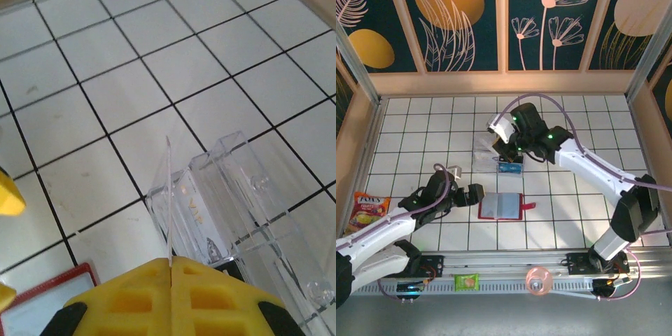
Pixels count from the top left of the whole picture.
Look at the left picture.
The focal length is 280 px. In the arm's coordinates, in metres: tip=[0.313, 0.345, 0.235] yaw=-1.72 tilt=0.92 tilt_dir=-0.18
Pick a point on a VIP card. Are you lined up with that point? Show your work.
VIP card: pixel (193, 210)
Spot straight below the gripper: (162, 296)
Error right in the picture ≈ 0.031 m
Error up in the picture ≈ 0.075 m
Picture right, in the arm's axes = (cos(yaw), sin(yaw)) = (cos(-1.72), sin(-1.72)) = (-0.149, -0.989)
Picture up, in the arm's axes = (-sin(yaw), cos(yaw)) = (0.989, -0.149)
Move = error right · picture right + error up · picture up = 0.031 · (-0.149, -0.989) + 0.075 · (0.989, -0.149) = (0.070, -0.042) m
Goal = tip + move = (0.313, 0.345) + (0.070, -0.042) = (0.383, 0.303) m
Distance to move = √(0.070² + (-0.042)²) = 0.082 m
Lined up (within 0.02 m)? 0.082 ≥ 0.02, so no
